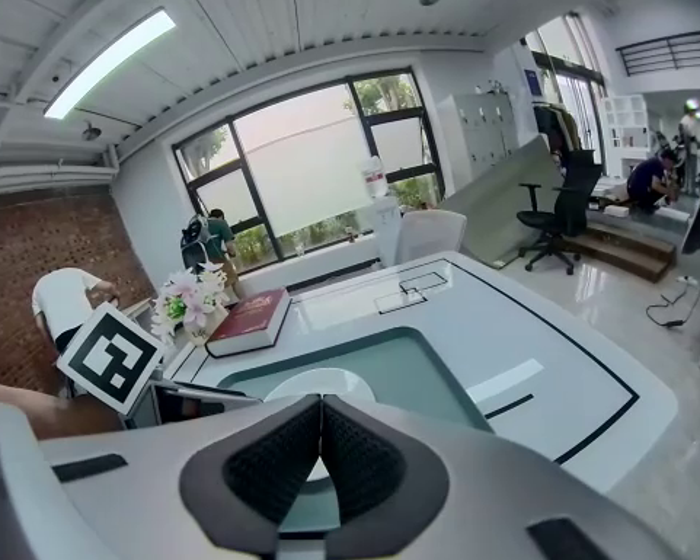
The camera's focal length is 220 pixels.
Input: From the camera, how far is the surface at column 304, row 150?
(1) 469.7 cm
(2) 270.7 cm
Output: 2
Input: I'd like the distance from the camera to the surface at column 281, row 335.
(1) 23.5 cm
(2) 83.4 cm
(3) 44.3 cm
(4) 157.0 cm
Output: 3
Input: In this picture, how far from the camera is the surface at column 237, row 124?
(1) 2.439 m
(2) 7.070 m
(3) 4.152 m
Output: 1
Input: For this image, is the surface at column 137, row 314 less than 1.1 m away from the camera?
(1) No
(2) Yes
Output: 1
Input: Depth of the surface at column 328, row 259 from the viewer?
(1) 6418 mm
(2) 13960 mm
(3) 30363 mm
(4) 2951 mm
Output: 4
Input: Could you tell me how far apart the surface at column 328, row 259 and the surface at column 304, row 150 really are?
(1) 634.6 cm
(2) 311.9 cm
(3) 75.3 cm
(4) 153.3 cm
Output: 4
